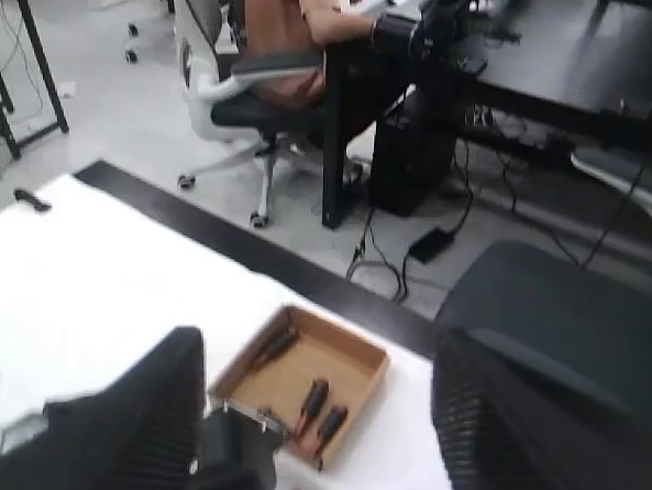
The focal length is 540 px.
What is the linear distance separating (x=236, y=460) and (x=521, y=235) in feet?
5.373

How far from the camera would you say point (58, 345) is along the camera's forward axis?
69.8 centimetres

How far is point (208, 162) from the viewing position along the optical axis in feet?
7.145

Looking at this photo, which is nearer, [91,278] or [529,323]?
[91,278]

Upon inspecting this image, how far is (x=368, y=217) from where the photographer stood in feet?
6.387

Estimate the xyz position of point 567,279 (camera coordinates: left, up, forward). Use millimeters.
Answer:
(-539, -75, 1213)

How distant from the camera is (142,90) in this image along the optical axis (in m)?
2.596

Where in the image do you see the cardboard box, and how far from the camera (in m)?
[339,334], 0.683 m

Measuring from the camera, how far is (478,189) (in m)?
2.067

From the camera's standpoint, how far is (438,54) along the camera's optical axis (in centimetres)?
130.7

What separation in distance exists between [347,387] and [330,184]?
1.173 m

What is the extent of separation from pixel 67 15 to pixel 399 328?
3387 mm

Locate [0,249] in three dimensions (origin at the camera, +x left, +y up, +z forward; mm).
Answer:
(489, -6, 816)

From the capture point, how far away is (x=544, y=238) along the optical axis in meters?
1.879

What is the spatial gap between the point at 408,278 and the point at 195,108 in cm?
86.7

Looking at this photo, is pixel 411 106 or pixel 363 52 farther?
pixel 411 106

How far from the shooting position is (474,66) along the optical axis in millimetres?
1296
